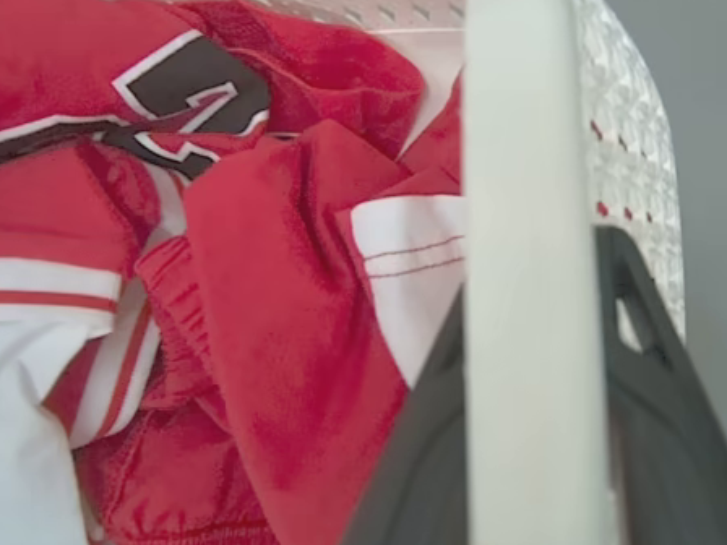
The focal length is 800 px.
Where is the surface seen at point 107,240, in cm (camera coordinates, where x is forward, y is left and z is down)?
(20.1, 5.9, -0.8)

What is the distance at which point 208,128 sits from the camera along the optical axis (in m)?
0.212

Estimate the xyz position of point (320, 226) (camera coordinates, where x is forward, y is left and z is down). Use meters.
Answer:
(0.180, 0.009, -0.010)

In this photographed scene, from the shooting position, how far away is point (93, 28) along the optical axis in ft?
0.661

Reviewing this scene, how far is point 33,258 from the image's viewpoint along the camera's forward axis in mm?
198

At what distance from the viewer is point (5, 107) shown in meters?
0.202

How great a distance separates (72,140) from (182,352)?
0.060 metres

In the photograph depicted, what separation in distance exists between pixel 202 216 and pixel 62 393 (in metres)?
0.064

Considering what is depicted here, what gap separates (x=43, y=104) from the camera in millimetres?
204

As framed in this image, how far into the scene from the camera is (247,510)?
8.66 inches

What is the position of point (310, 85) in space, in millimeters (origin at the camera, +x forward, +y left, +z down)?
(207, 13, -48)

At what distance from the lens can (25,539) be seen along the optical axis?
22.2cm

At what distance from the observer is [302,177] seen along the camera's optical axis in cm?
18.5

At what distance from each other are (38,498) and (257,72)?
0.386ft

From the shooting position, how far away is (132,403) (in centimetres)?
21.8
